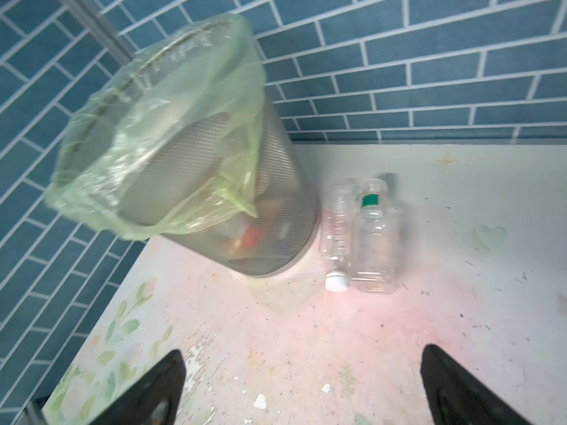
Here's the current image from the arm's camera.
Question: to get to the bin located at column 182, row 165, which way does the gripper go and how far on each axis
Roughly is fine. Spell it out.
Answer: ten centimetres to the left, four centimetres up and fourteen centimetres forward

